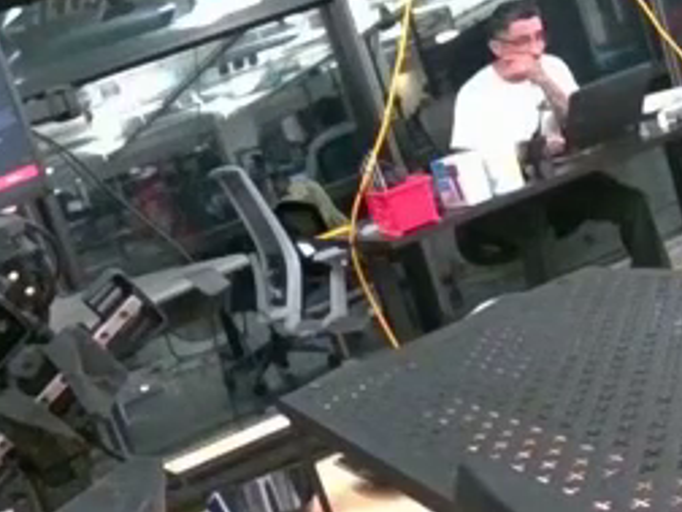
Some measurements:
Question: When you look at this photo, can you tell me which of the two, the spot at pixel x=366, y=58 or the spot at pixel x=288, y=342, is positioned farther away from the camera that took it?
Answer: the spot at pixel x=366, y=58

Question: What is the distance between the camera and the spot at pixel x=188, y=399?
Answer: Roughly 3.11 m from the viewpoint.

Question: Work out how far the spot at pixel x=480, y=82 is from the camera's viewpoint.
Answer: Maybe 3.12 m.

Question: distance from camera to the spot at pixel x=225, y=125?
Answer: Somewhere near 3.39 m.

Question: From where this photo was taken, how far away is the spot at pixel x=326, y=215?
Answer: 3.17 m or so.

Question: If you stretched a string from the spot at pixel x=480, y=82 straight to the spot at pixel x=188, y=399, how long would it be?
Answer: Around 1.49 m, point to point.

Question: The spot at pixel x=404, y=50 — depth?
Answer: Approximately 3.53 m.

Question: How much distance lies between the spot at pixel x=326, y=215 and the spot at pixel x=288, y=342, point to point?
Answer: My estimate is 0.48 m.

